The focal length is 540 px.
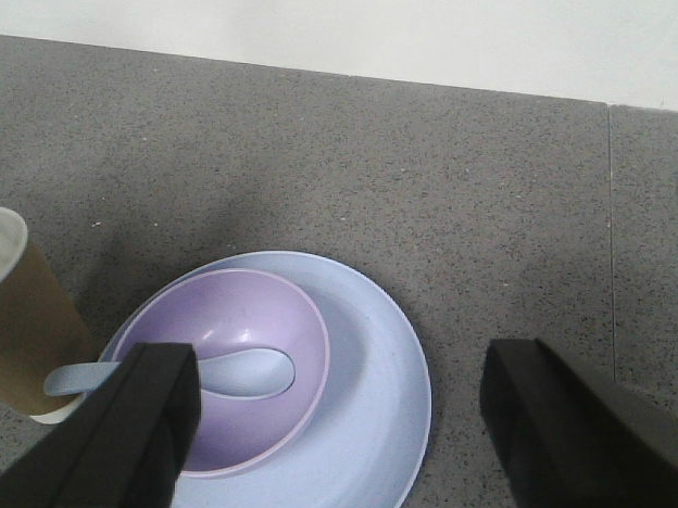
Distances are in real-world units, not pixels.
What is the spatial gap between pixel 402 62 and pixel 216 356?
1.233 feet

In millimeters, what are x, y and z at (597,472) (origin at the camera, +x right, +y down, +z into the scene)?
(37, 31, 78)

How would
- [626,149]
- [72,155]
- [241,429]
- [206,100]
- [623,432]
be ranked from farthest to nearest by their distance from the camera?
[206,100] → [72,155] → [626,149] → [241,429] → [623,432]

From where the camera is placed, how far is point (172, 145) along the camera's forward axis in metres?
0.550

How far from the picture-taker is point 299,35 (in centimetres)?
58.9

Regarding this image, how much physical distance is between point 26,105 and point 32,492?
0.654m

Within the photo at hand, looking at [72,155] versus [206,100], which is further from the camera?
[206,100]

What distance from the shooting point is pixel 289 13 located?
57.2 centimetres

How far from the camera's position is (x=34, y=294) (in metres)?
0.293

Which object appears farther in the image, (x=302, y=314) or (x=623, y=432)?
(x=302, y=314)

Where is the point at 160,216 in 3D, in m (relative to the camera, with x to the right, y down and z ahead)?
(-0.161, -0.034, 0.487)

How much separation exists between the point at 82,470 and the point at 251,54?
617 millimetres

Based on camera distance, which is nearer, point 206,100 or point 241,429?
point 241,429

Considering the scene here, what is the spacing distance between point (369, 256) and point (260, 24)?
31.8 cm

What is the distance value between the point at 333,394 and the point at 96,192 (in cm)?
31.0

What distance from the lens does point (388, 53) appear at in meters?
0.575

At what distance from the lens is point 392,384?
363 millimetres

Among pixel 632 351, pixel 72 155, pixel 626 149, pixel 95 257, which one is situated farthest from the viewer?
pixel 72 155

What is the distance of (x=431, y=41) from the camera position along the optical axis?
1.805ft

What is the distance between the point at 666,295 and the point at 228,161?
1.289 feet

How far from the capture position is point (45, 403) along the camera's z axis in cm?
34.1

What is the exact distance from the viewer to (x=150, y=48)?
66.3 centimetres

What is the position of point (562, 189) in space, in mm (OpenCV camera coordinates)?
(198, -57, 478)
